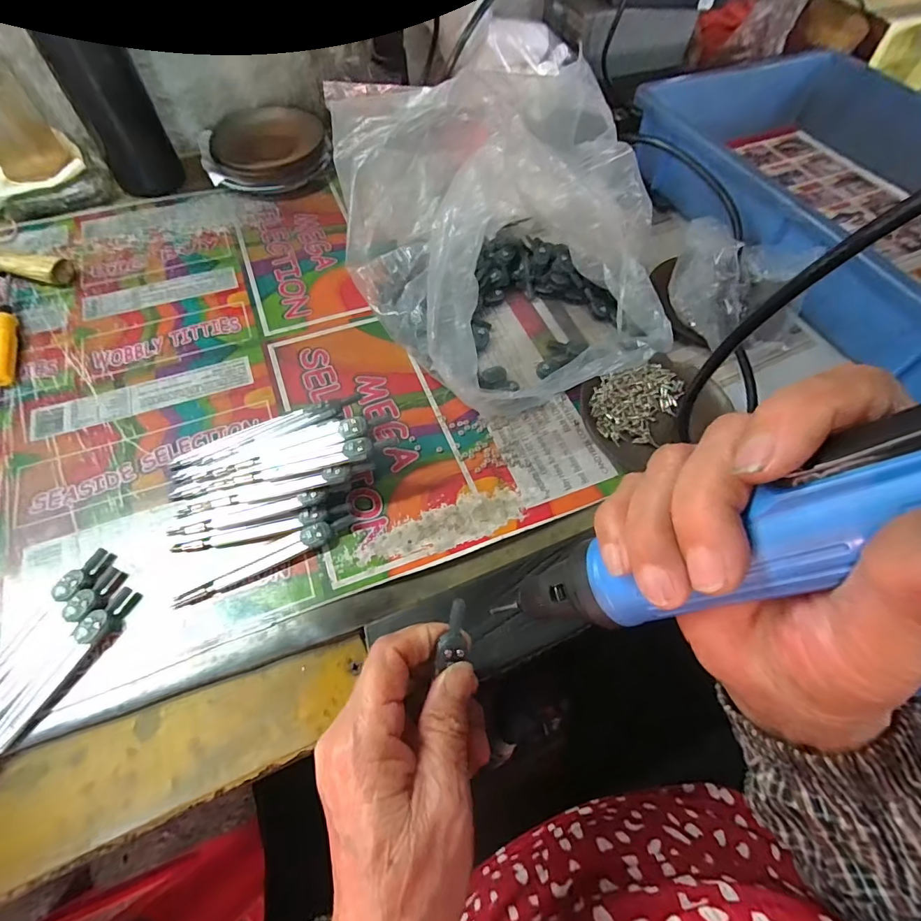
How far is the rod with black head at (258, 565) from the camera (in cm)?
28.5
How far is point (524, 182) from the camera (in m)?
0.33
